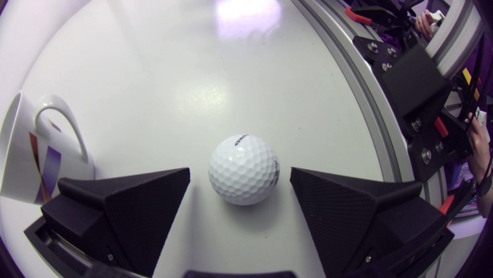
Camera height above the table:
13 cm
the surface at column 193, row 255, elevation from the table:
0 cm
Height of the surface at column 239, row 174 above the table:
4 cm
